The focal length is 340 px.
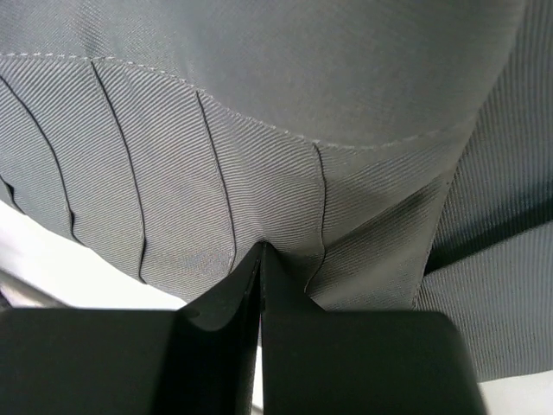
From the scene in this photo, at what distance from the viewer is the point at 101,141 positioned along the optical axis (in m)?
0.15

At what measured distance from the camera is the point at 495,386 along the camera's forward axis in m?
0.14

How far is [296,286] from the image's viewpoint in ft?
0.32

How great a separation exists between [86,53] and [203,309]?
0.11 metres

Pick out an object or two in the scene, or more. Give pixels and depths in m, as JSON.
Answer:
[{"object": "pleated cloth", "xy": [258, 130], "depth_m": 0.113}]

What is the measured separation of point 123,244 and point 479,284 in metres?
0.17

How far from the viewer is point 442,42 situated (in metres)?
0.08

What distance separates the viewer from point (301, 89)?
0.322 feet

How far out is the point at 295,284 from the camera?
3.82 inches

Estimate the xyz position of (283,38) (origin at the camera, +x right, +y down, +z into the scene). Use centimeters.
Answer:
(0.2, -4.7, 9.1)

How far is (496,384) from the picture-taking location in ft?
0.46

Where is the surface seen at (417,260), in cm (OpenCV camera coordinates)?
(5.1, 1.7, 12.1)

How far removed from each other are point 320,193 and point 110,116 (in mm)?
95

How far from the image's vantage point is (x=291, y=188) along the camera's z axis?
0.396 ft

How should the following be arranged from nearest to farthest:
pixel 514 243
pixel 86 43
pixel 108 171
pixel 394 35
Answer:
1. pixel 394 35
2. pixel 514 243
3. pixel 86 43
4. pixel 108 171

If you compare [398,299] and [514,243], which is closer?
[514,243]

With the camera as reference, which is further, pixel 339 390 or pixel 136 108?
pixel 136 108
